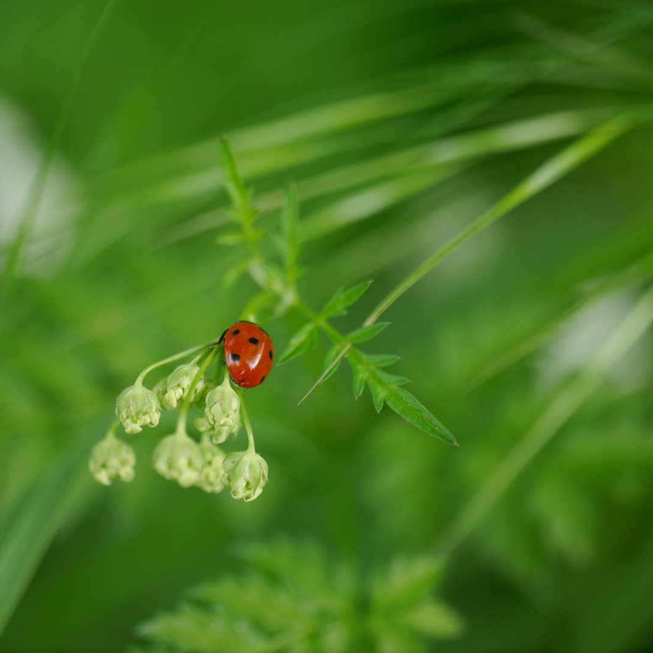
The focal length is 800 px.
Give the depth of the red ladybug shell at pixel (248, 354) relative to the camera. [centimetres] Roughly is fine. 8 cm
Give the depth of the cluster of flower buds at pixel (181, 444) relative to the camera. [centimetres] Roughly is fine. 9 cm
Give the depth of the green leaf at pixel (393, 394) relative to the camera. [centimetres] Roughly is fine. 8 cm
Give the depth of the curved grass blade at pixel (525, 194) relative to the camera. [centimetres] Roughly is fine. 11 cm
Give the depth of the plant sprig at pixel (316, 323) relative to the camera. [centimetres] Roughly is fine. 9 cm
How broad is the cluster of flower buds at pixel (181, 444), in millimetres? 17 mm
